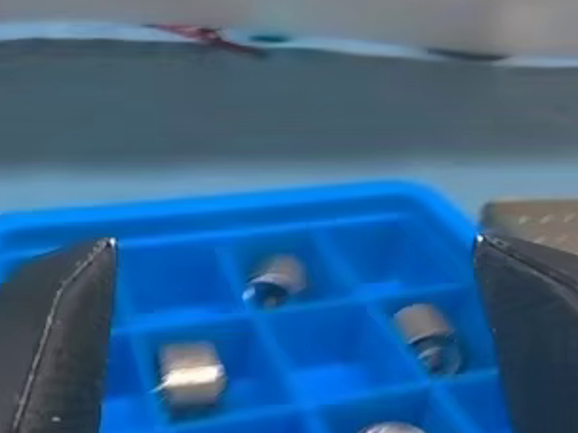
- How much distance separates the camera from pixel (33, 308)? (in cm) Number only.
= 8
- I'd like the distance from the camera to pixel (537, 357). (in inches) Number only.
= 3
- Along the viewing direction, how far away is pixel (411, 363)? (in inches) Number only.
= 12
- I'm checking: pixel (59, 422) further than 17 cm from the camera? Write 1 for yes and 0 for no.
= 0
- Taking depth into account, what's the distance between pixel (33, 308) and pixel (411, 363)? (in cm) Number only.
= 24
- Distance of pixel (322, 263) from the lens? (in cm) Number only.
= 35
